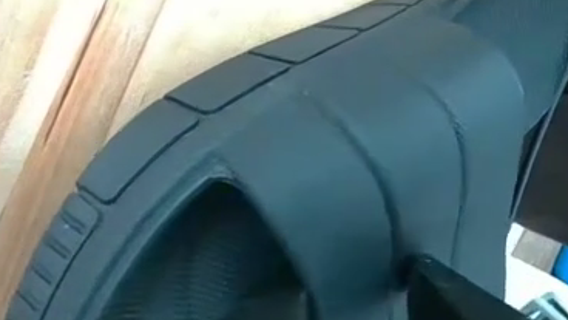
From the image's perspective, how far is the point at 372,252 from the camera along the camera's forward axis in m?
0.10

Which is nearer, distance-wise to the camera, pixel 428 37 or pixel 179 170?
pixel 179 170

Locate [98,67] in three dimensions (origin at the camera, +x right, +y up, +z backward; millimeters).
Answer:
(-38, 19, -107)

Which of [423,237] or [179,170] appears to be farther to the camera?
[423,237]

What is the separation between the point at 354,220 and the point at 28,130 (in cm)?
6.6

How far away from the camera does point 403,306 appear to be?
4.48 inches

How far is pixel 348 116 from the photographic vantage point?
0.10 m

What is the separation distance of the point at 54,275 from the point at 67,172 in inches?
1.16

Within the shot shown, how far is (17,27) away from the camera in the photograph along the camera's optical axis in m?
0.10

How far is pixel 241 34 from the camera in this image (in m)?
0.13

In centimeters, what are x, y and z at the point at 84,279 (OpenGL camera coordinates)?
(-3.3, -2.0, -8.5)

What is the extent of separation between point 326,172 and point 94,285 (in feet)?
0.14

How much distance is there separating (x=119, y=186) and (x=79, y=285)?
0.058ft

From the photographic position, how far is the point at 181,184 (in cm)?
8.6

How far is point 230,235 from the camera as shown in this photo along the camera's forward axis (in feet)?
0.34

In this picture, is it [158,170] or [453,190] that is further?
[453,190]

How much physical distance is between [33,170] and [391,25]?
84 mm

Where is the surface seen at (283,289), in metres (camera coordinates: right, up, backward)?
(0.000, -0.022, -0.083)

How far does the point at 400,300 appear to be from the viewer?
112 millimetres

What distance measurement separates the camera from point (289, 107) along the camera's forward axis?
0.10m
